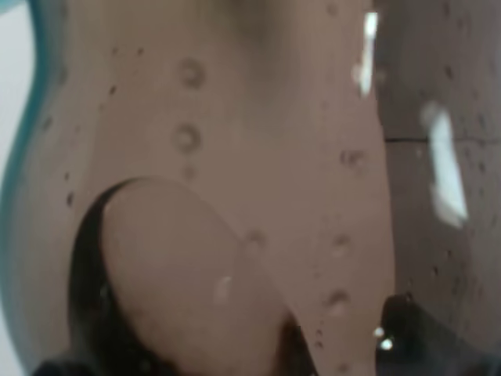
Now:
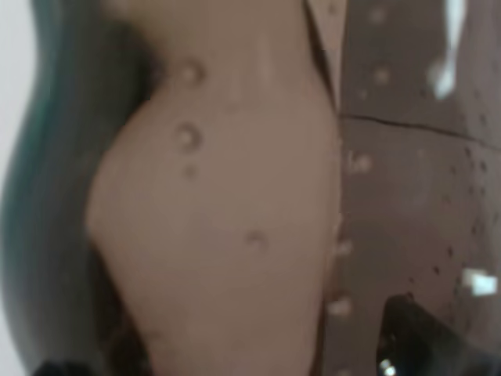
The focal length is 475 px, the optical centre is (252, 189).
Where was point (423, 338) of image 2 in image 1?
on the gripper
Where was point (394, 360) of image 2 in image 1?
on the gripper
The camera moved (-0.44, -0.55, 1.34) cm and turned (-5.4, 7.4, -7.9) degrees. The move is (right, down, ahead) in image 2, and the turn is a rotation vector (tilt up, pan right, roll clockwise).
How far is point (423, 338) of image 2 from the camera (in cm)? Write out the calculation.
Match in image 1: it moves with the camera, so can't triangulate
Depth ≈ 9.4 cm
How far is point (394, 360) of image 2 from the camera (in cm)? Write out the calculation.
Match in image 1: it moves with the camera, so can't triangulate
Depth ≈ 10.6 cm
